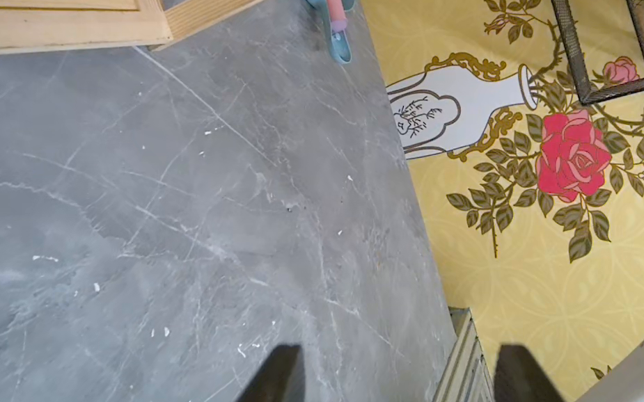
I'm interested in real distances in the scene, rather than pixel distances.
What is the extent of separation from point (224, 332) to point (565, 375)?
626mm

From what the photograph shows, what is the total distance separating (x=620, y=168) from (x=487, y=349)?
1.171 ft

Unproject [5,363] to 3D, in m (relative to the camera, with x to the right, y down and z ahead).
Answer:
(-0.140, 0.065, 0.252)

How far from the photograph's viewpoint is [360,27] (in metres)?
0.651

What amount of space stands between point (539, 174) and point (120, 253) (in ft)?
1.946

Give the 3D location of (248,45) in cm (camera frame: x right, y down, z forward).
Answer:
(-6.7, -13.8, 43.4)

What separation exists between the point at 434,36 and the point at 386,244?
327 millimetres

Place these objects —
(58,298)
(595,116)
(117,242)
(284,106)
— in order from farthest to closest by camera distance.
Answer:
(595,116) → (284,106) → (117,242) → (58,298)

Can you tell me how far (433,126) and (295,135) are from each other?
34.4cm

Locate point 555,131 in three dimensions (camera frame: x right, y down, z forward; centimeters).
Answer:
(35.2, -9.7, 65.4)

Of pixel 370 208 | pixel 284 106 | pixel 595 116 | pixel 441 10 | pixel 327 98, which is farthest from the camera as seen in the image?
pixel 441 10

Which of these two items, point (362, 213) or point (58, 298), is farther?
point (362, 213)

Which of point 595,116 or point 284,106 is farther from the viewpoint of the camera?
point 595,116

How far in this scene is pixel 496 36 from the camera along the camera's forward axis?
655 mm

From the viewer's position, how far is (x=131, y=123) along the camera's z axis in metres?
0.321

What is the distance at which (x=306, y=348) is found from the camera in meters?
0.431

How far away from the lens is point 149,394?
0.309 metres

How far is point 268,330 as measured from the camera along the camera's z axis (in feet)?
1.301

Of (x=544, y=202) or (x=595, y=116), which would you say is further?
(x=544, y=202)

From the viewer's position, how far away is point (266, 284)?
1.322ft

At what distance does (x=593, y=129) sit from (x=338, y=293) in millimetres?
441

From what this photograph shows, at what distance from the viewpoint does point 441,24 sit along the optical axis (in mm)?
689

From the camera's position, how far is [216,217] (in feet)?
1.214
